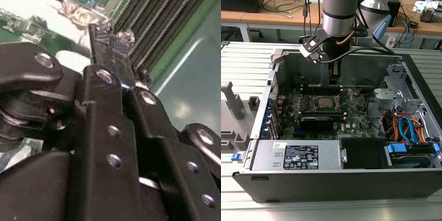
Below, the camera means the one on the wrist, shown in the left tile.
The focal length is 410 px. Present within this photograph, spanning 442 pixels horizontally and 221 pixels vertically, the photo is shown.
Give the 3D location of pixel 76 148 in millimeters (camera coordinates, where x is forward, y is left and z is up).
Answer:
(91, 8, -8)

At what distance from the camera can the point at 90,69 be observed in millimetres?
127

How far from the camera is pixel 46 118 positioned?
0.375ft

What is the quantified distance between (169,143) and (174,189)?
1.6 cm

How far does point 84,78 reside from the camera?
0.396 ft

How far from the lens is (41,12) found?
218 millimetres

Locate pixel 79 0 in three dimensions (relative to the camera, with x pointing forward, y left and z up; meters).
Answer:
(0.222, 0.017, 0.062)

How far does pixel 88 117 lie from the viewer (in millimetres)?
98

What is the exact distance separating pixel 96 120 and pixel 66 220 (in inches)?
1.17

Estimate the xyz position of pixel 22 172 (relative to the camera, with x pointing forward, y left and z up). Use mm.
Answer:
(80, 17, -12)

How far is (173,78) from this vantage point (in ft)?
0.845

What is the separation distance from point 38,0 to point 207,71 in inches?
4.03

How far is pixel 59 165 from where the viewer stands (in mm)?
87

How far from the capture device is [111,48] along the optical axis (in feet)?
0.510

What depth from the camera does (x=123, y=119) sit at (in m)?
0.104

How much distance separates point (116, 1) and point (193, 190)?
16.0cm

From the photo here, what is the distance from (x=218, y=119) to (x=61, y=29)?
9.7cm
